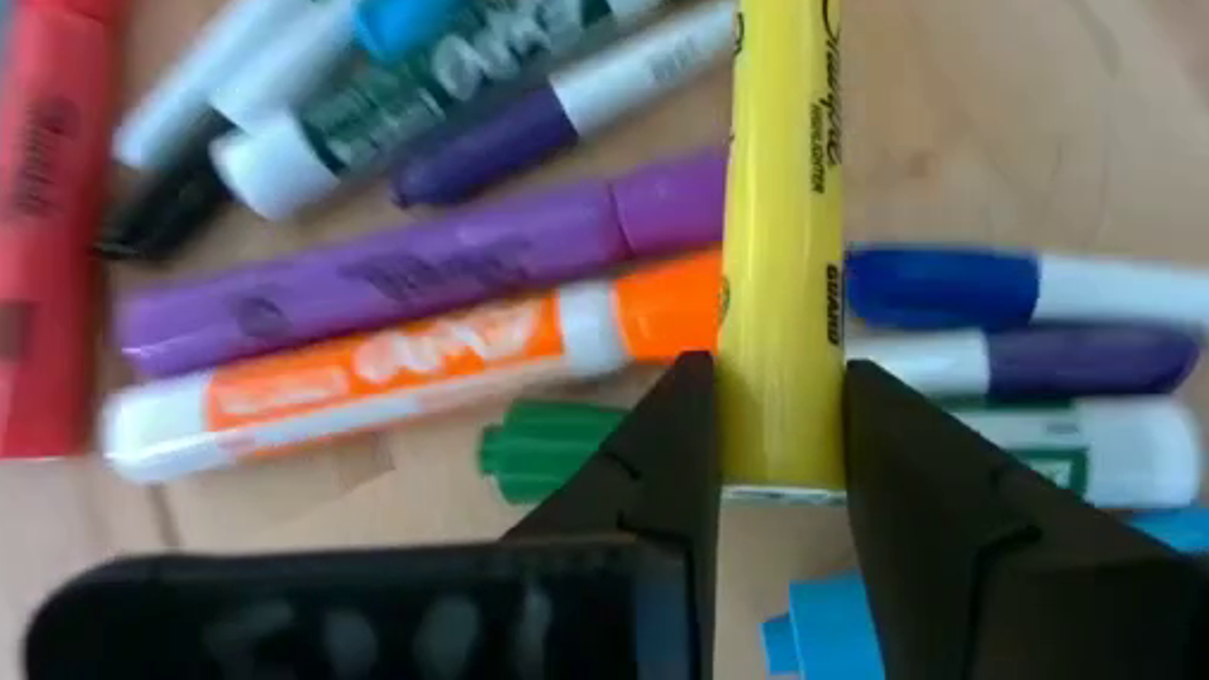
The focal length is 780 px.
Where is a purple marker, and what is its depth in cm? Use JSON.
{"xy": [540, 239], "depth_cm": 14.1}
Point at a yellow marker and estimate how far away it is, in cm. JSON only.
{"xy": [785, 306], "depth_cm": 10.5}
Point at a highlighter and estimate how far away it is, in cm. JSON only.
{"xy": [22, 373], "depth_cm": 14.1}
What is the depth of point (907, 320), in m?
0.140
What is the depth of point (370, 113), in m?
0.148
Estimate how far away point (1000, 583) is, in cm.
6.1
